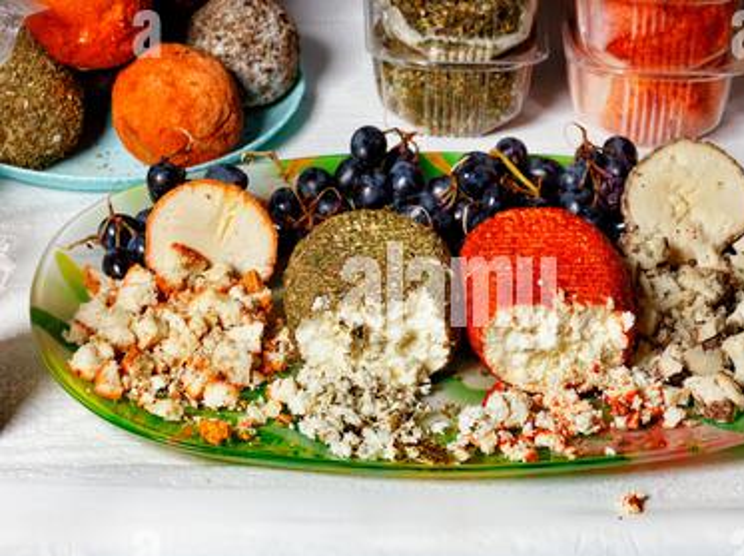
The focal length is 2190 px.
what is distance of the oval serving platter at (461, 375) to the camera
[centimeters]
96.0 cm
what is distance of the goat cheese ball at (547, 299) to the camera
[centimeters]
93.1 cm
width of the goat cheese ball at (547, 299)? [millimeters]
74 mm
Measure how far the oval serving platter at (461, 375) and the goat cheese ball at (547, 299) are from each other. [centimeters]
5.7 cm
